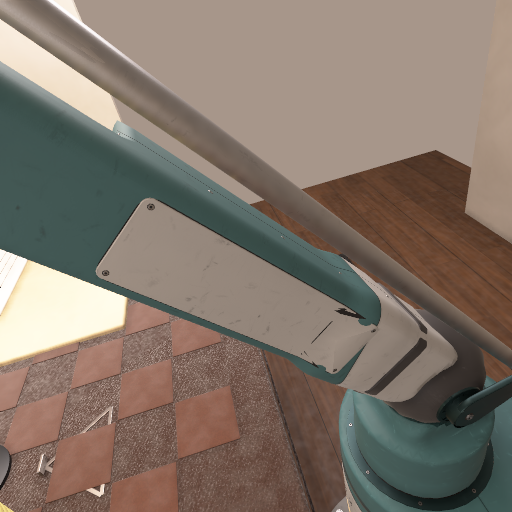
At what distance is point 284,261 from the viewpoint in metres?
0.267

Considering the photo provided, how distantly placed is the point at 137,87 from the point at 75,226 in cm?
10.0

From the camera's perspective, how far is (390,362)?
365 mm

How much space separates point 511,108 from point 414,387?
2130 millimetres

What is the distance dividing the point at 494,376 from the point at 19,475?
1.731m

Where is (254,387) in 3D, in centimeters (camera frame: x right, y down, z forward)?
(-0.4, 33.4, 94.4)

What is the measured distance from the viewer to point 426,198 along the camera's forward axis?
278.7 cm

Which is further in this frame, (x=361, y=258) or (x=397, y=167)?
(x=397, y=167)

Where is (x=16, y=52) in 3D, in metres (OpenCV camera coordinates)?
(-1.039, -0.882, 1.613)

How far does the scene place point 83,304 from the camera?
1.337 m

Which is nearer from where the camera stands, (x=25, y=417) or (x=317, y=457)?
(x=25, y=417)

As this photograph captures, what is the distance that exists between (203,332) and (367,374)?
82.2cm

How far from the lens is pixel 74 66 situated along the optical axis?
0.130 meters

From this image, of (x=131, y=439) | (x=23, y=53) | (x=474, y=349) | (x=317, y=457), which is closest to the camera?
(x=474, y=349)

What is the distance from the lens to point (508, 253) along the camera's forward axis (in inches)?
84.94

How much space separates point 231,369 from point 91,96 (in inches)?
58.72

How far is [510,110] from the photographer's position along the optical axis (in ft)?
6.398

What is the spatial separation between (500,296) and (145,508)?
1.913 m

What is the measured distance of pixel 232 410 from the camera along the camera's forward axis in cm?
90.1

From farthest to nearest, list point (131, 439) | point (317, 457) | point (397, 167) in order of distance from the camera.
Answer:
point (397, 167) > point (317, 457) > point (131, 439)

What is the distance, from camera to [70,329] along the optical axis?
124.0 cm

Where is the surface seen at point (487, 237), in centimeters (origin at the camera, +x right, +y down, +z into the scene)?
(143.4, -11.5, 230.4)
